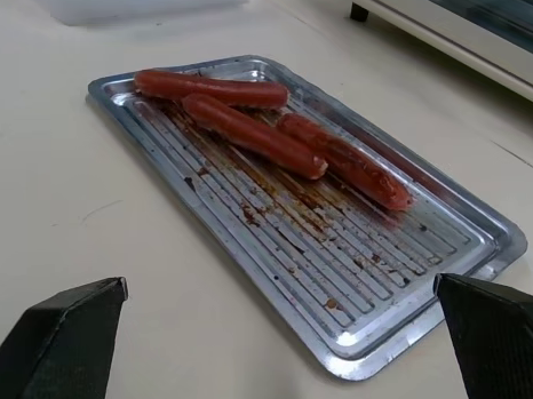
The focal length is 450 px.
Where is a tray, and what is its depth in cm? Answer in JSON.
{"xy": [347, 266], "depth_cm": 21.4}
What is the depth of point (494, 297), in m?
0.080
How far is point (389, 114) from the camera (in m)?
0.319
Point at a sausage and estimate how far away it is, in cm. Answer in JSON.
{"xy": [213, 114], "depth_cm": 25.6}
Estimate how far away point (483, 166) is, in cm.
29.1
